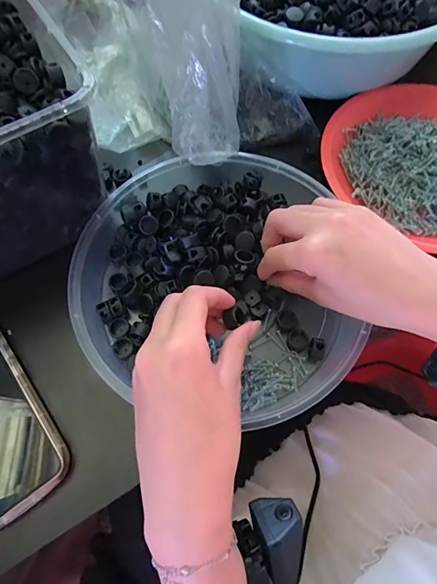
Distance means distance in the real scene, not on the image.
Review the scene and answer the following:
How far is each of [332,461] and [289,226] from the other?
29.1 cm

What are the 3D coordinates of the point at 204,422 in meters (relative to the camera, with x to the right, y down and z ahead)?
(-0.007, 0.071, 0.202)

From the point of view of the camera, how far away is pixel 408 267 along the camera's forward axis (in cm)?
23.6

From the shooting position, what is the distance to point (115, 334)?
307mm

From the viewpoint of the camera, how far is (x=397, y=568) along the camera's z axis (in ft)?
0.775

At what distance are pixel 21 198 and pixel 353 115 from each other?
328 mm

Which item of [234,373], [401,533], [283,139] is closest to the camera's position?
[234,373]

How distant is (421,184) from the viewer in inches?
13.63

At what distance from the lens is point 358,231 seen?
0.241 m

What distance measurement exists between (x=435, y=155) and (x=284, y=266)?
20.6 centimetres

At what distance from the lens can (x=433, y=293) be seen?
0.231 metres

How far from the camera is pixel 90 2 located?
0.415 metres

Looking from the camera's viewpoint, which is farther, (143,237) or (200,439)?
(143,237)

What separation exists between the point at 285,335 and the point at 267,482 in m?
0.222

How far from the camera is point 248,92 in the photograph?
38.3 cm

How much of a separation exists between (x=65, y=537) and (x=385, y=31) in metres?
0.871

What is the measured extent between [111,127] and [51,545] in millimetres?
689

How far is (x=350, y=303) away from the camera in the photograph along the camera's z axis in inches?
9.86

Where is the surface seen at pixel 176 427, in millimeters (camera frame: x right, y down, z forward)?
(-23, 72, 198)

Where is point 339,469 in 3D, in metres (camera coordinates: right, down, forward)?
(0.130, 0.191, 0.401)

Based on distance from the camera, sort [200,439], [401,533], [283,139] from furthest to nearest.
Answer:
[283,139] > [401,533] > [200,439]

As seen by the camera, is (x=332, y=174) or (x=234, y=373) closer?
(x=234, y=373)
